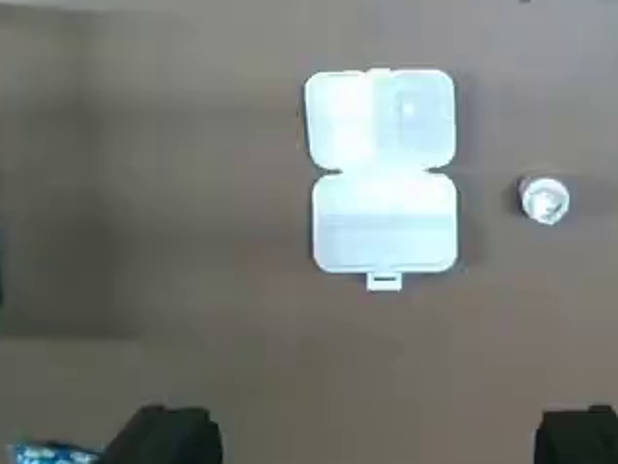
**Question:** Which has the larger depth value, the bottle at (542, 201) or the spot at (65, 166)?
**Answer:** spot at (65, 166)

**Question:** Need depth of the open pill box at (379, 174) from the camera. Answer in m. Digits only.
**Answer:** 0.574

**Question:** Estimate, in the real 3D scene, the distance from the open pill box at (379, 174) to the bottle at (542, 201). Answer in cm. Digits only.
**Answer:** 12.6

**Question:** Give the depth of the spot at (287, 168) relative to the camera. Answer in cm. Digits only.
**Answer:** 60.1

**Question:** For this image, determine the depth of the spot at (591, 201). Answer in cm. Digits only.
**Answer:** 56.2

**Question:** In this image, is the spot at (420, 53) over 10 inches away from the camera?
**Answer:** Yes

